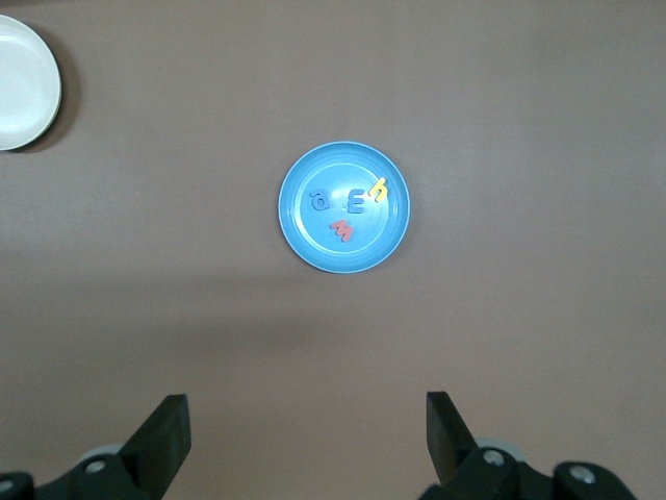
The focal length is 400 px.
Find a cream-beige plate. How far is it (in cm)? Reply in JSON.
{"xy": [21, 84], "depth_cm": 61.3}
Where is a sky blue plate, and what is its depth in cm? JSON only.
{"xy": [313, 245], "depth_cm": 62.4}
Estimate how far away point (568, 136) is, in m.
0.610
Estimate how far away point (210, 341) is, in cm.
64.8
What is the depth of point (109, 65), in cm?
61.7
